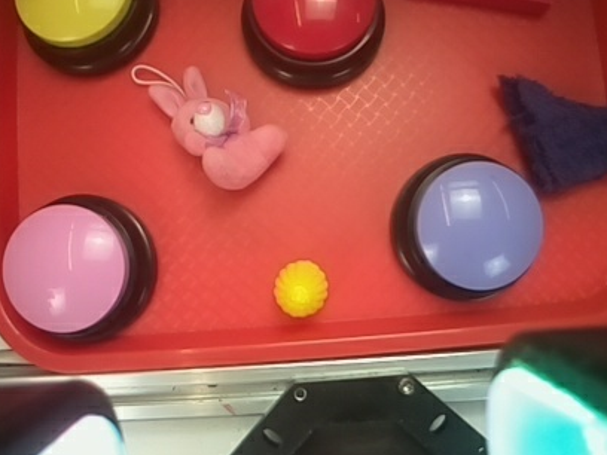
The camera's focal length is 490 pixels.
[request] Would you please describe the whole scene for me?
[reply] A red tray holds several large domed buttons with black bases, in yellow, red, pink and periwinkle blue. Among them are a pink plush bunny with a hanging loop, a small yellow ridged object, a dark blue cloth and part of a red object at the top edge. Parts of a dark gripper are visible along the bottom of the view.
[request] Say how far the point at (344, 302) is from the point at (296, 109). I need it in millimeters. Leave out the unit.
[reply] 130
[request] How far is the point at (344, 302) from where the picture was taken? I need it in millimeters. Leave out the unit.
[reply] 312
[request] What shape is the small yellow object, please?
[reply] Round with ridged sides
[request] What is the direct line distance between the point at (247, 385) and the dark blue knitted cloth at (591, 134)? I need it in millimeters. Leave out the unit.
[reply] 273
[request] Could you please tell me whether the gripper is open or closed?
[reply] The gripper appears to be open, with its two fingertips far apart at the lower corners.
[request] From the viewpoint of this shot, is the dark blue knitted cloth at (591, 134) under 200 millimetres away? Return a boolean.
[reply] false
